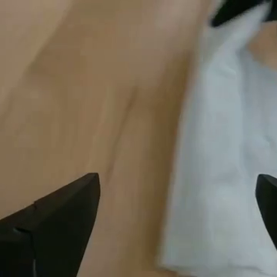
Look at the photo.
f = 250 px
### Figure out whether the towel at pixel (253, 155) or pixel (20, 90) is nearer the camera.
pixel (20, 90)

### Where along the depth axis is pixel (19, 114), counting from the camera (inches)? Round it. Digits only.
6

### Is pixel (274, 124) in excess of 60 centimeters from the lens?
No

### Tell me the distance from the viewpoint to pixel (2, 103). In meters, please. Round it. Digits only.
0.14

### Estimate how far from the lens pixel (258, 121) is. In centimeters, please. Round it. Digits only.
23

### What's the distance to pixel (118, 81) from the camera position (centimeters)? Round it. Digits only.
18

